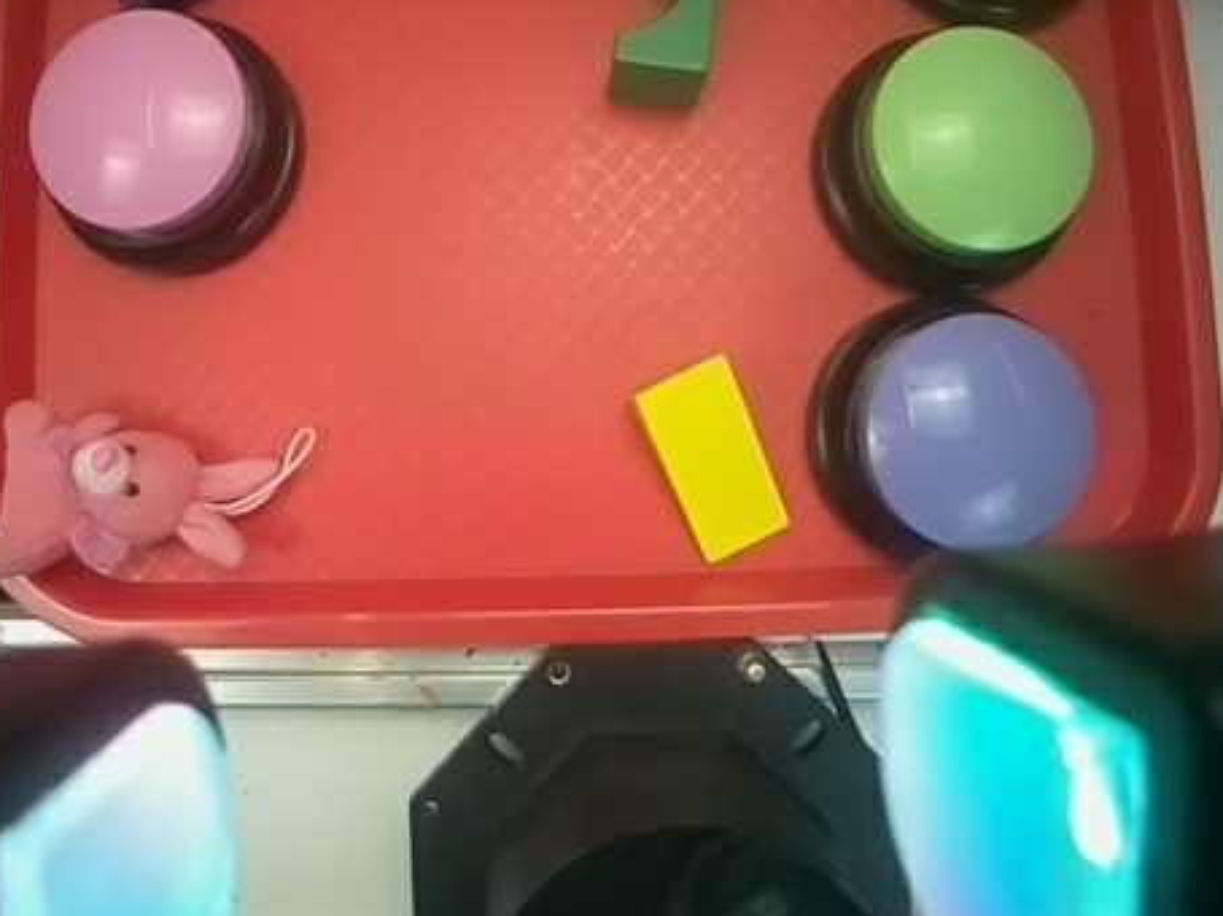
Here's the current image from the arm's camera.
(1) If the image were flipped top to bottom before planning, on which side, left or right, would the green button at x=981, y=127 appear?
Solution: right
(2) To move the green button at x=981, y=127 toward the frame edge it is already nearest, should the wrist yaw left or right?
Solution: left
